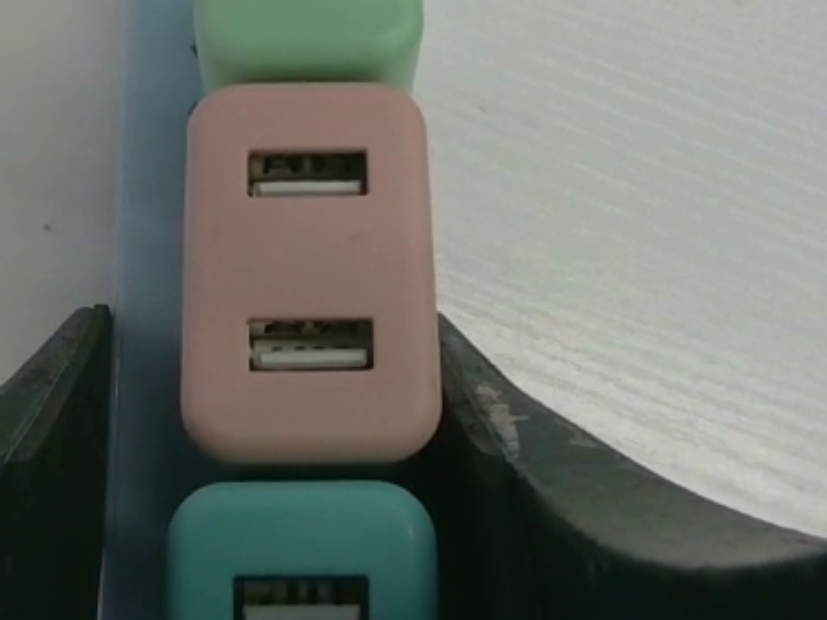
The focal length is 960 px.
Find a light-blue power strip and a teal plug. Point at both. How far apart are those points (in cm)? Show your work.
Light-blue power strip: pixel (156, 465), depth ≈ 13.0 cm
Teal plug: pixel (301, 558), depth ≈ 8.9 cm
Gap in the image plane ≈ 1.9 cm
Depth gap = 13.0 - 8.9 = 4.1 cm
Distance = √(gap in the image plane² + depth gap²) = √(1.9² + 4.1²) = 4.5 cm
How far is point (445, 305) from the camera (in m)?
0.170
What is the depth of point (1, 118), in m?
0.177
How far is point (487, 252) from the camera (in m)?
0.173
